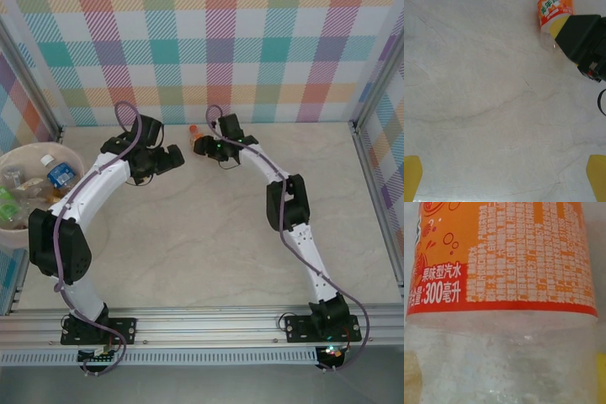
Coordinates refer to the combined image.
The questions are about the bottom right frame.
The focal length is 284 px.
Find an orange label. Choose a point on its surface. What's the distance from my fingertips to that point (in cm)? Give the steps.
Where the fingertips would meet: at (498, 369), depth ≈ 9.3 cm
Orange label: at (503, 246), depth ≈ 7.2 cm
Ahead = object depth − fingertip depth = 7.2 − 9.3 = -2.1 cm
Right of the fingertips ≈ 0.1 cm
Down from the fingertips ≈ -3.9 cm
Distance = √(ahead² + right² + down²) = √((-2.1)² + 0.1² + (-3.9)²) = 4.4 cm
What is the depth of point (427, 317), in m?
0.07
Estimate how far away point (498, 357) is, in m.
0.07
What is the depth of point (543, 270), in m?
0.07
